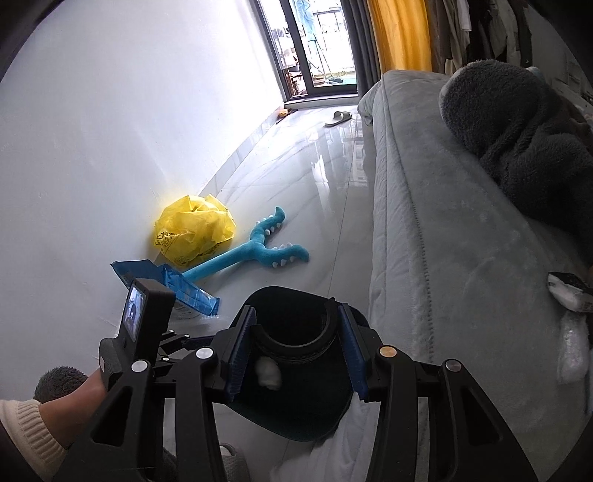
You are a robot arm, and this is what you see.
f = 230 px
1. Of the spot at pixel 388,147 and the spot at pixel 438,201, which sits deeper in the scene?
The spot at pixel 388,147.
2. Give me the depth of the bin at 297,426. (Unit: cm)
Approximately 24.4 centimetres.
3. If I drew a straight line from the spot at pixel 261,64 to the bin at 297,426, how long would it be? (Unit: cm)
Approximately 215.0 centimetres.
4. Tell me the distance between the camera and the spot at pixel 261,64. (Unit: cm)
Approximately 141.0 centimetres.
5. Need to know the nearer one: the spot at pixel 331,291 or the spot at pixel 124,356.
The spot at pixel 124,356.
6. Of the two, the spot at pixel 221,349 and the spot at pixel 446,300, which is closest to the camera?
The spot at pixel 221,349.
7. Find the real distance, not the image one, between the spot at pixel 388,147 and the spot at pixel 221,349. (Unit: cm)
Approximately 40.5 centimetres.
